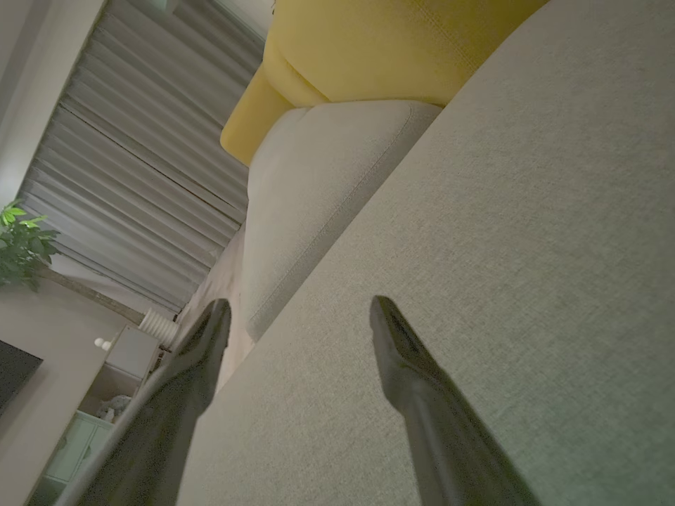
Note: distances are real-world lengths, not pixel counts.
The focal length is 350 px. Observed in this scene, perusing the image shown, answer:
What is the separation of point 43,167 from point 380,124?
393.2cm

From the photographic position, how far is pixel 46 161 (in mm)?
3133

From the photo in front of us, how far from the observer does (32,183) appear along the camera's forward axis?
10.391 ft

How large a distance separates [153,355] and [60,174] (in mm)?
2098

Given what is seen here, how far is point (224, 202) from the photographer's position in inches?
142.94

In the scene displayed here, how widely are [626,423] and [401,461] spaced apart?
0.10 meters

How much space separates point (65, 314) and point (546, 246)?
12.382 ft

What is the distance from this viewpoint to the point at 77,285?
115.39 inches

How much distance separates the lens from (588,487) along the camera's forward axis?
126mm

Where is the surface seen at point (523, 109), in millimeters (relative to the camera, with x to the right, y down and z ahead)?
(140, -108, 286)

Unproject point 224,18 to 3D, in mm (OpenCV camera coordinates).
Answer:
(-998, -2074, 3095)

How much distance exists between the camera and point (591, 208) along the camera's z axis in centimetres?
18.9

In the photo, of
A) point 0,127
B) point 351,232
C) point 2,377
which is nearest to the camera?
point 351,232

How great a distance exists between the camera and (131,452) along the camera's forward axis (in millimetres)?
55

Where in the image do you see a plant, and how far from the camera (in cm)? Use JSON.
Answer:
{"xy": [8, 246], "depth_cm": 249.1}

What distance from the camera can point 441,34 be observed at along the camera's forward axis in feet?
1.68

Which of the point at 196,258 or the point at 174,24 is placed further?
the point at 196,258

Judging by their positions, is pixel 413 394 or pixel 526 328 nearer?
pixel 413 394
